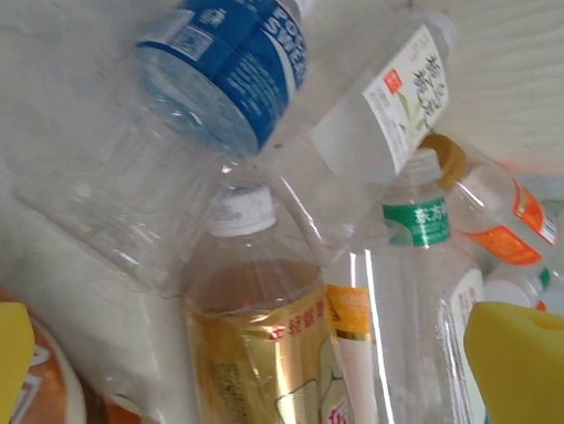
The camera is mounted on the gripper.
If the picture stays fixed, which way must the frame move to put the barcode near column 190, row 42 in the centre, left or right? left
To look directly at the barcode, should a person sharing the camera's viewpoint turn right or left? left
